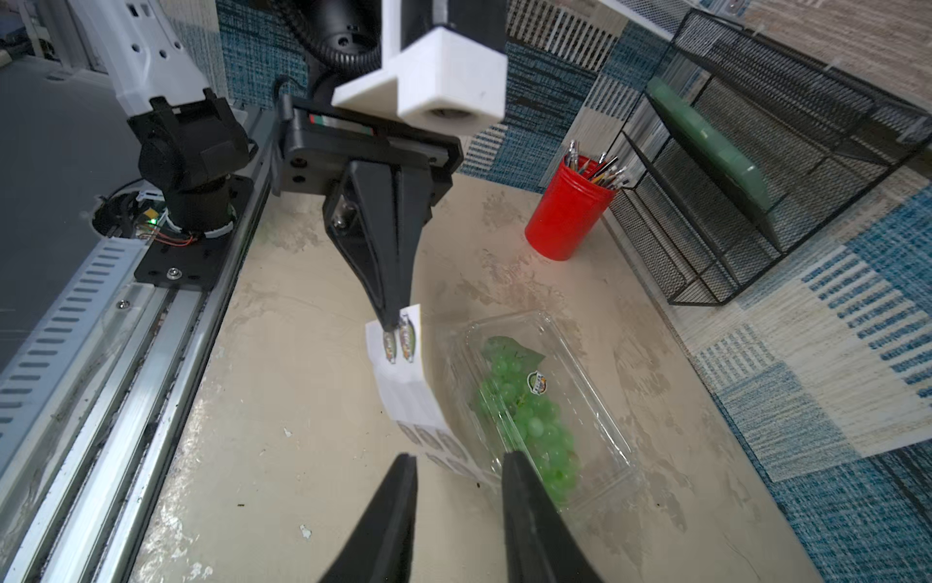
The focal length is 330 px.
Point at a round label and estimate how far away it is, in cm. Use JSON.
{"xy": [535, 379], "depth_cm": 33.6}
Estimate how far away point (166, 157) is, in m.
0.319
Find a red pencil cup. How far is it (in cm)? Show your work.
Pixel: (574, 201)
Edges: (543, 255), (586, 179)
Span in pixels = sqrt((586 - 543)^2 + (255 - 179)^2) = 87 px
Actual span ≈ 14.9 cm
Depth = focal length * actual span / span in pixels = 330 * 14.9 / 87 = 56.5 cm
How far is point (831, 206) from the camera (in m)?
0.448
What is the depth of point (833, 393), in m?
0.442
